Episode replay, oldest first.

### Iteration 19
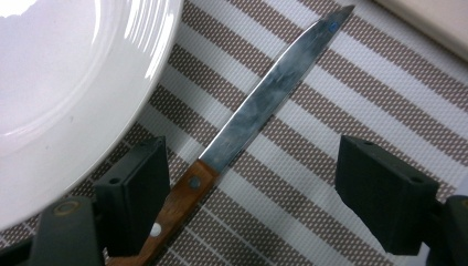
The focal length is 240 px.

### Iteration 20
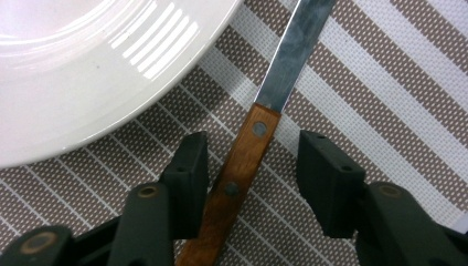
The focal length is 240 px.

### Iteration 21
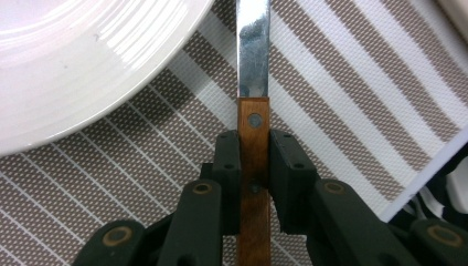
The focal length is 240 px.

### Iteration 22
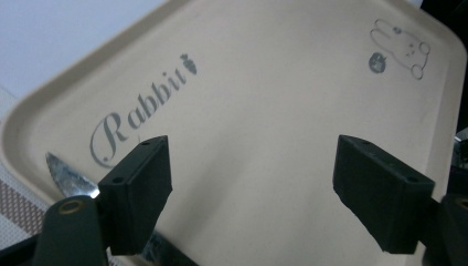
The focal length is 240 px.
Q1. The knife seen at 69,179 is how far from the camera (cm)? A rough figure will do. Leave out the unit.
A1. 14

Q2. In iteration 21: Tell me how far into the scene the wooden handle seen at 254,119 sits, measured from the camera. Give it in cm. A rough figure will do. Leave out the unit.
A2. 9

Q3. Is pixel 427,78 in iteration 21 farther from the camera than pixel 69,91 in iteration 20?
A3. Yes.

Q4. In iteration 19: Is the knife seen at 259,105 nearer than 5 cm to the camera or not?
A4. No.

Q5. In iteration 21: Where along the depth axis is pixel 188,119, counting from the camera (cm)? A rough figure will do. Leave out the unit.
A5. 12

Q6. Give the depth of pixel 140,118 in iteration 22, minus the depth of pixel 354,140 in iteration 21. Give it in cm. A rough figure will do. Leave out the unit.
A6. 3

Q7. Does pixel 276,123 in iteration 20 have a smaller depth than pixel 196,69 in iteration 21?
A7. Yes.

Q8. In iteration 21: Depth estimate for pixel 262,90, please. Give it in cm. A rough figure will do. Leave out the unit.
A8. 9

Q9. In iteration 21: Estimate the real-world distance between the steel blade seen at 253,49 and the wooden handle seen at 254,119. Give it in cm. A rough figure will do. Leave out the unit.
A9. 3

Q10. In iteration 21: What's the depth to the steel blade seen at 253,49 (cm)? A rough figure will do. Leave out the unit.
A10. 9

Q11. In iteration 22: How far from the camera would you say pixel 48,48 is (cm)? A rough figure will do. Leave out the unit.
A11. 17

